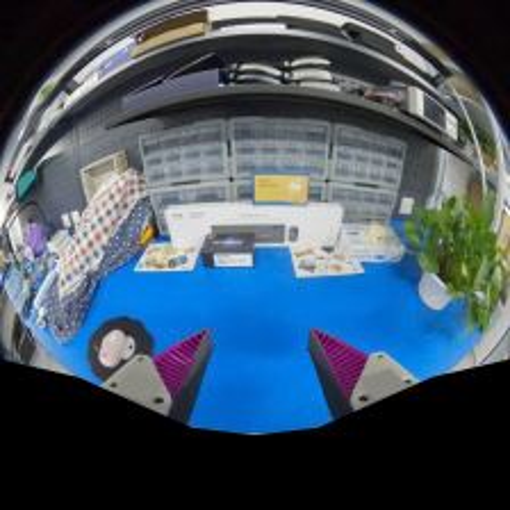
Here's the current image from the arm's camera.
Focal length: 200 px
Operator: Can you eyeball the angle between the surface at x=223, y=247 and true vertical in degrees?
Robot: 85
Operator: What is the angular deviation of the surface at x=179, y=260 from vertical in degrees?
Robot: 89
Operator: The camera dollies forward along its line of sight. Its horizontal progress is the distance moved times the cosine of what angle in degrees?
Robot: 38
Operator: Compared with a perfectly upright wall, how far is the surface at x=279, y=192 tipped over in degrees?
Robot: 0
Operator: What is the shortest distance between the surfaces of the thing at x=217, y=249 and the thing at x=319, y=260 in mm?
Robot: 113
